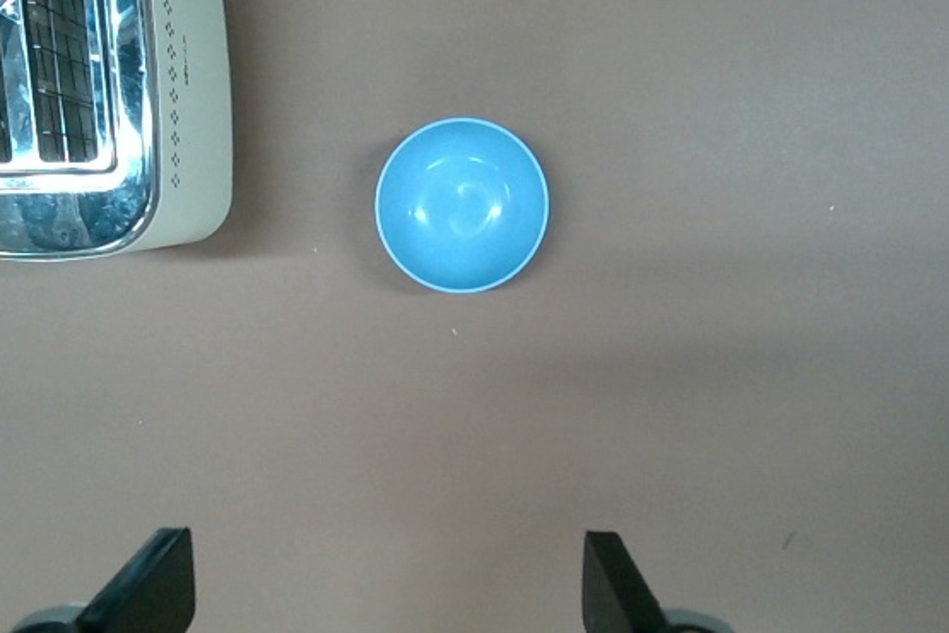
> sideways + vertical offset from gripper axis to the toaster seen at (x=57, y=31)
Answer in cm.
Move 22.7 cm to the left and 22.3 cm up.
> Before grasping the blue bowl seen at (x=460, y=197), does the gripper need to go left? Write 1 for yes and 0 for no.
0
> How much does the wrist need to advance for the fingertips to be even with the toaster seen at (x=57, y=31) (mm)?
274 mm or so.
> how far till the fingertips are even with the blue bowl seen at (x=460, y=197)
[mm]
405 mm along the approach axis.
